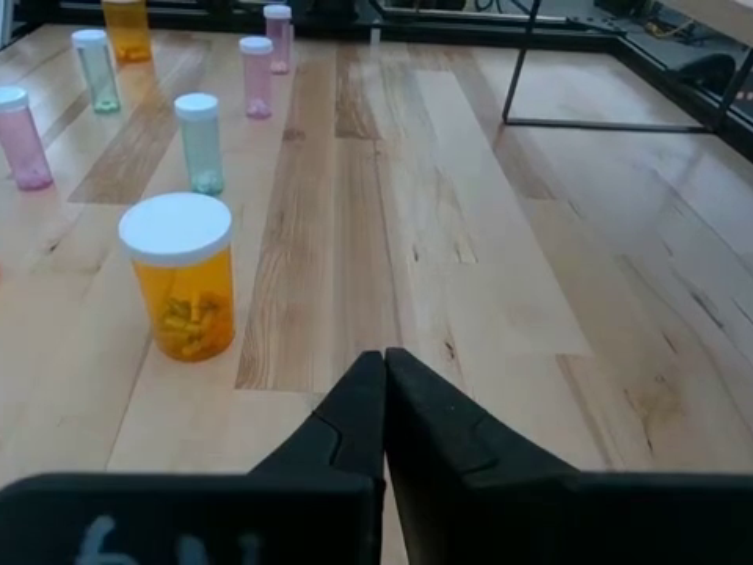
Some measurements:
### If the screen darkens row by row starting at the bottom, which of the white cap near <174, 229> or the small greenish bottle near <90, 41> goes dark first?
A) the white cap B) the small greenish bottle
A) the white cap

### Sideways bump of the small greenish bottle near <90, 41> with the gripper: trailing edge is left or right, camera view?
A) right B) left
A) right

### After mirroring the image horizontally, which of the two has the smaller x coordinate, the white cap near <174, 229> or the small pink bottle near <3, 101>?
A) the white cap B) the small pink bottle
A) the white cap

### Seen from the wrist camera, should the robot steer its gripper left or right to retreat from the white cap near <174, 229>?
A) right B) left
A) right

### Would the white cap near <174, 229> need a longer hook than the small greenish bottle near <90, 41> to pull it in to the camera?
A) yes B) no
B) no

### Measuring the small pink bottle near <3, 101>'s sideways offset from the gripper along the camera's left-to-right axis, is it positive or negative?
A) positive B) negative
B) negative

